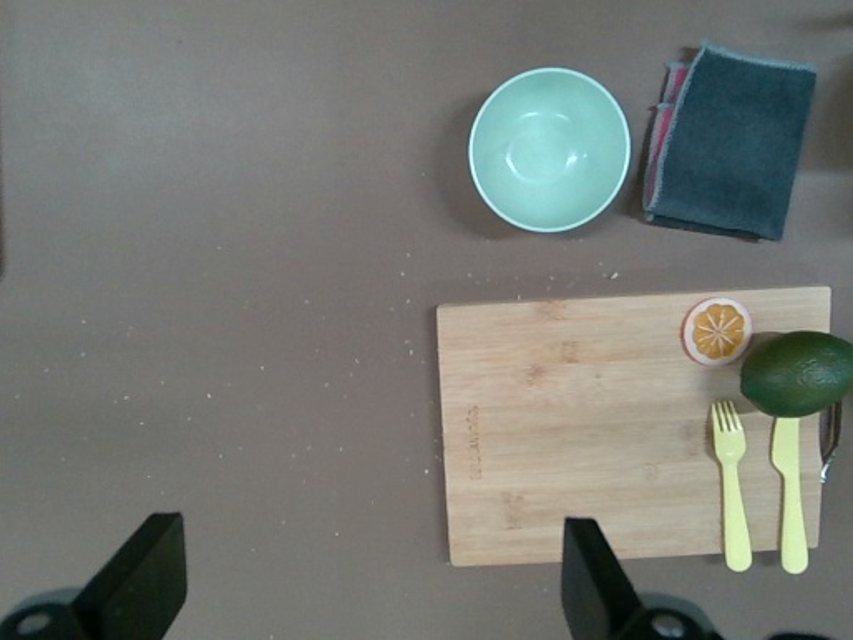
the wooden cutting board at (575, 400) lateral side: right
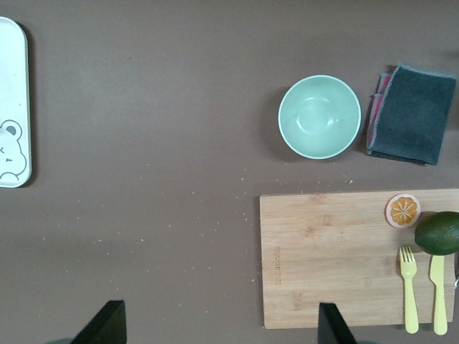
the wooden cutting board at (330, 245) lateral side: right
